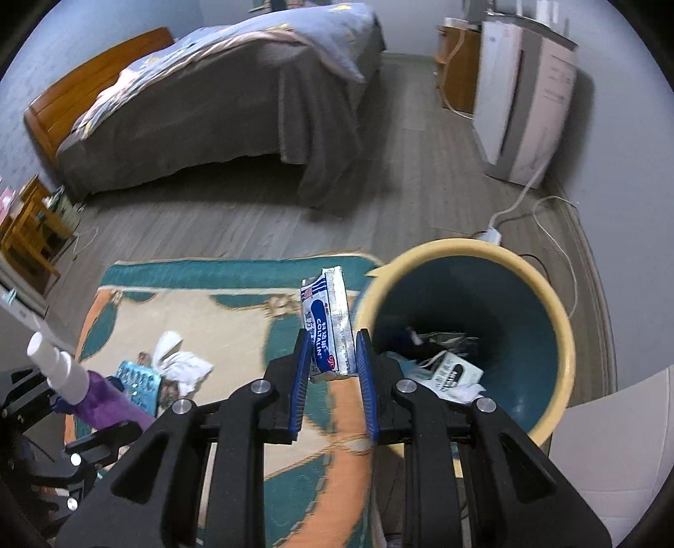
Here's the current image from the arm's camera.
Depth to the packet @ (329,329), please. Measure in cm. 11.9 cm.
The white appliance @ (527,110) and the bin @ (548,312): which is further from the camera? The white appliance.
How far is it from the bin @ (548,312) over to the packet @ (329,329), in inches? 11.1 in.
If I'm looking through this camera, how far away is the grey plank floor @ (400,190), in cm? 73.5 cm.
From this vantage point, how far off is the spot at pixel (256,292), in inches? 11.9 in.
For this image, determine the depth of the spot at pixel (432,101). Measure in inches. 46.0 in.
